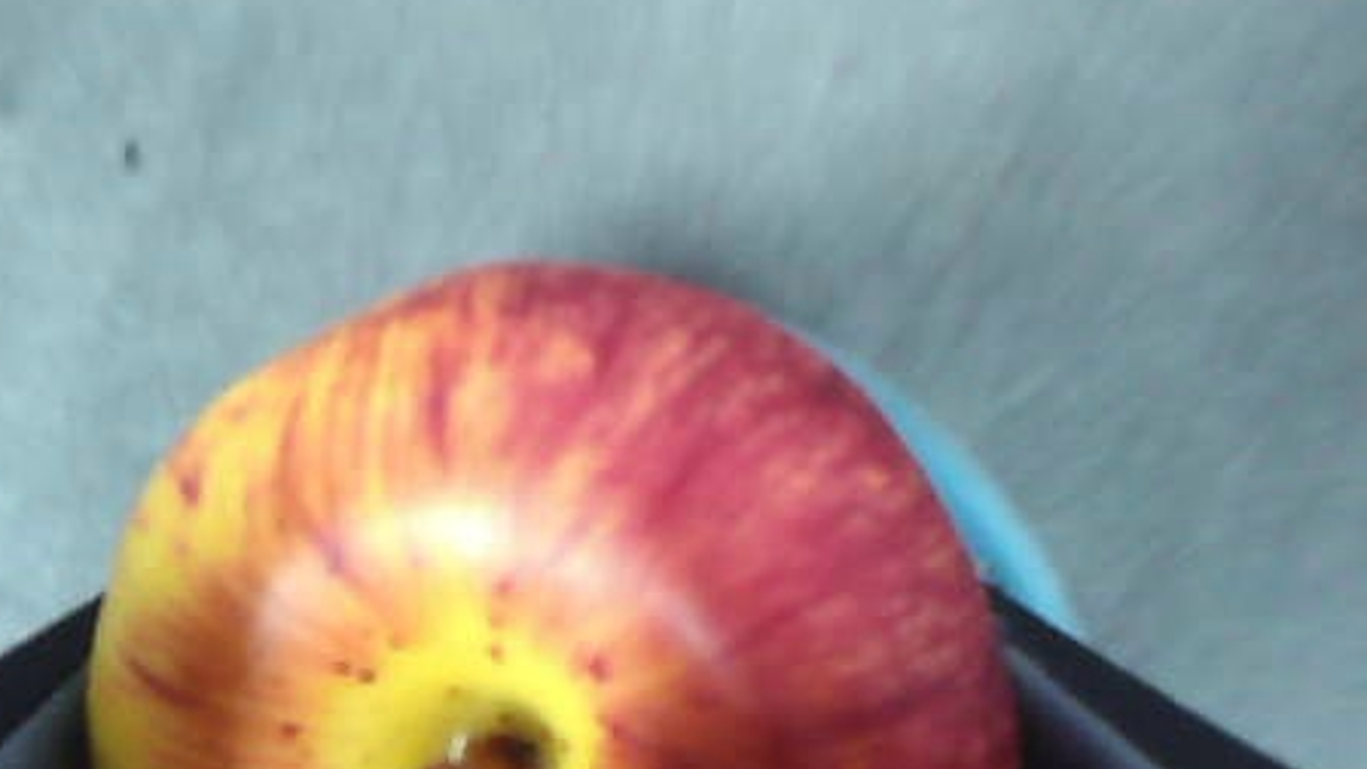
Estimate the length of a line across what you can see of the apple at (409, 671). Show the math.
Actual span ≈ 6.4 cm
Edges: (90, 671), (1002, 671)
Apparent span = 1002 - 90 = 912 px
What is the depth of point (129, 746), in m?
0.095
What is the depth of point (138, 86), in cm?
23.8
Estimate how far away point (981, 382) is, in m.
0.224
